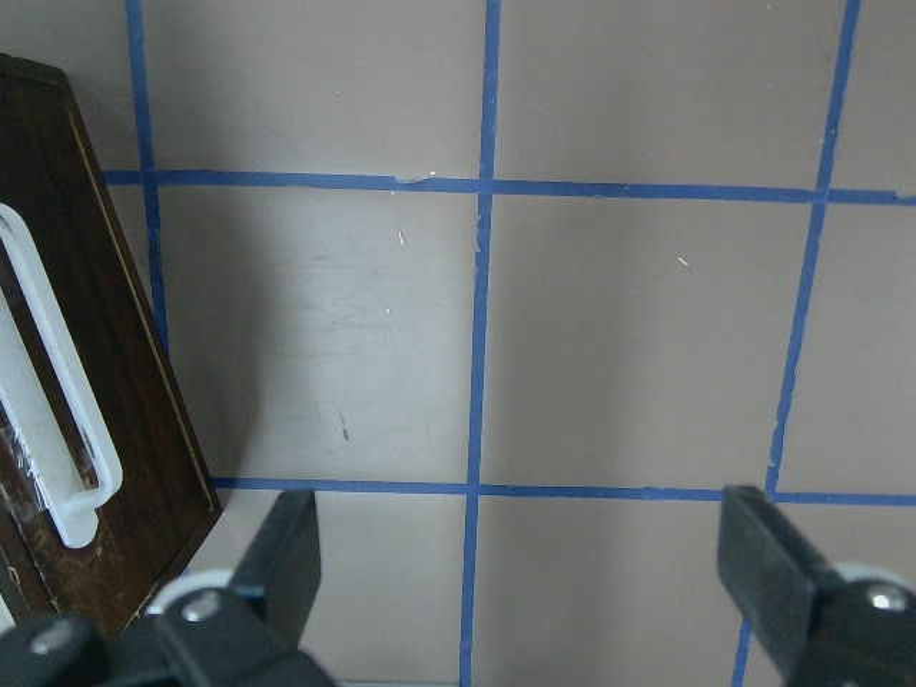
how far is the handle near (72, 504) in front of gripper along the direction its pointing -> About 175 mm.
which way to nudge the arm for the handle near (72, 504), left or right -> Left, that's it.
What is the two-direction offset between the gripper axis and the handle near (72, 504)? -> The gripper should go 226 mm left and 87 mm down.
